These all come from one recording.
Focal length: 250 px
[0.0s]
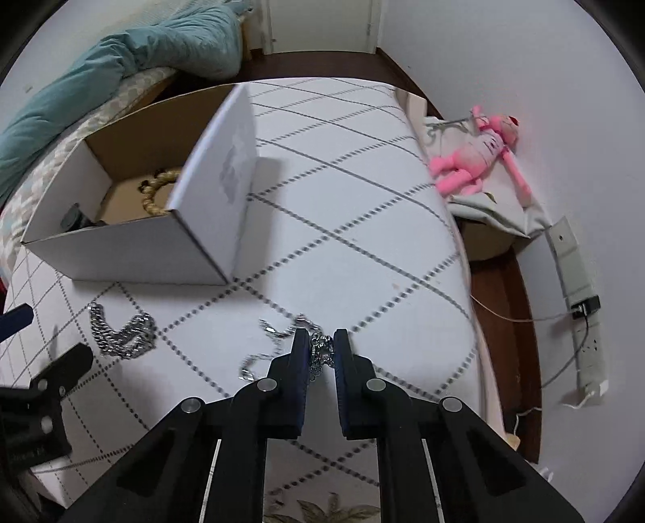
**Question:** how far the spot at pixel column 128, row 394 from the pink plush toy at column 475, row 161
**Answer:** Roughly 74.7 centimetres in a straight line.

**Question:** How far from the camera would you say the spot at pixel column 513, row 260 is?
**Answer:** Roughly 55.3 centimetres.

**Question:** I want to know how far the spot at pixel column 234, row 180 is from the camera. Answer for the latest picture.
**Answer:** The camera is 13.3 centimetres from the spot at pixel column 234, row 180.

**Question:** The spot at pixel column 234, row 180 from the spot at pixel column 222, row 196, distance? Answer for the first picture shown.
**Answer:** Looks like 2.2 centimetres.

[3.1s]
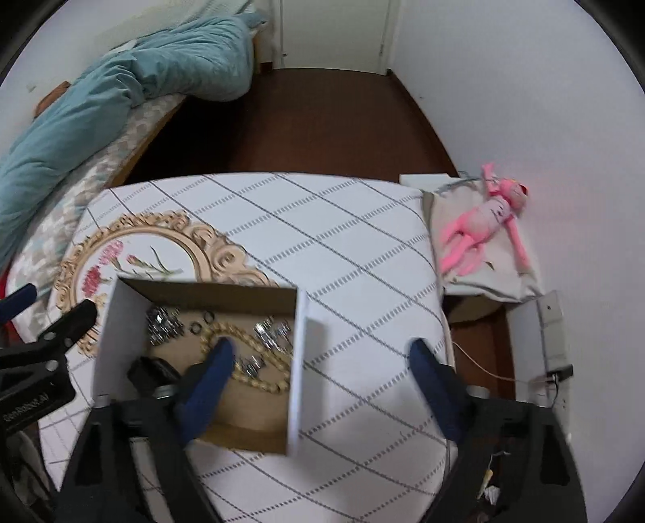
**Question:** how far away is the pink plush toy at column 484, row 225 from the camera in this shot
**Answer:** Estimated at 55.6 centimetres.

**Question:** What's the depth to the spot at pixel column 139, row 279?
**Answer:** Estimated at 17.2 centimetres.

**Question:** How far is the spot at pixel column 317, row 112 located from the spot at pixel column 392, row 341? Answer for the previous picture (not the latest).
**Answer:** Looks like 22.6 centimetres.

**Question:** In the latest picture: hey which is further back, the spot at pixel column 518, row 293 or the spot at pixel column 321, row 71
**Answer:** Farther: the spot at pixel column 321, row 71

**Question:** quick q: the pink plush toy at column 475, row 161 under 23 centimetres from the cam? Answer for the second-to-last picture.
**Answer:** nope

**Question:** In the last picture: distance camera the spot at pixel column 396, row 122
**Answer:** Close to 116.2 centimetres.

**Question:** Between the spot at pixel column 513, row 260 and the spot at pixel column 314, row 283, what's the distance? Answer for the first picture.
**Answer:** approx 69.5 centimetres

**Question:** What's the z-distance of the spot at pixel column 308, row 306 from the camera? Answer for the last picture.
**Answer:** It's 24.1 centimetres away.

